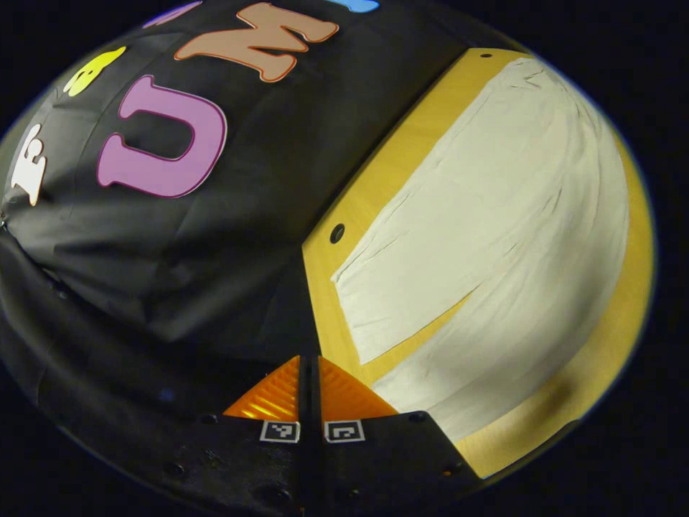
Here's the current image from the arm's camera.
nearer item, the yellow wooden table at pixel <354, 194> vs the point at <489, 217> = the point at <489, 217>
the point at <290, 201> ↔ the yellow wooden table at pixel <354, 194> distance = 6.0 inches
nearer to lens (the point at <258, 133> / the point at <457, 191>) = the point at <457, 191>
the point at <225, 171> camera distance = 13.9 inches
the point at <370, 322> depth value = 13.6 inches
